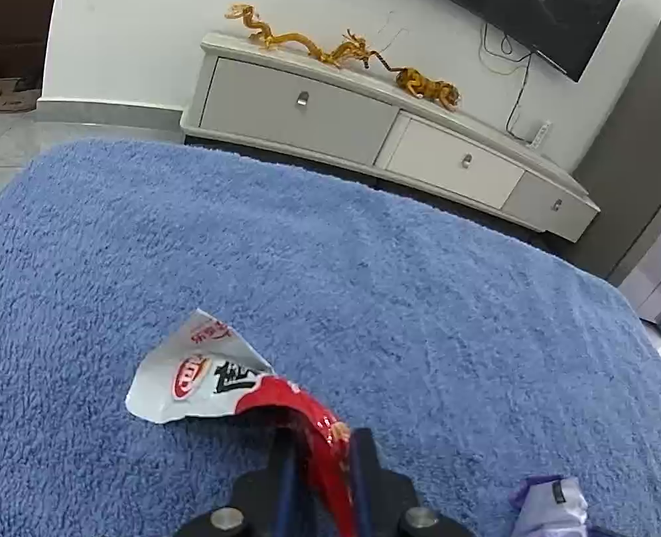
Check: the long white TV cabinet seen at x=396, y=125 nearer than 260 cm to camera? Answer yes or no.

Yes.

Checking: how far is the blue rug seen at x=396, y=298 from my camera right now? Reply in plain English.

The depth of the blue rug seen at x=396, y=298 is 22.1 cm.

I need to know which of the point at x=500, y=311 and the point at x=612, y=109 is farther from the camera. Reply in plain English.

Comparing the point at x=500, y=311 with the point at x=612, y=109, the object at greater depth is the point at x=612, y=109.

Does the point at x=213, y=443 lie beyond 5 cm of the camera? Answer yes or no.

Yes.

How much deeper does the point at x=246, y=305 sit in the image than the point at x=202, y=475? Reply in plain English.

From the camera, the point at x=246, y=305 is more distant than the point at x=202, y=475 by 6.5 cm.

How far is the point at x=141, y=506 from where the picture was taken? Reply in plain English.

The point at x=141, y=506 has a depth from the camera of 9.7 cm.

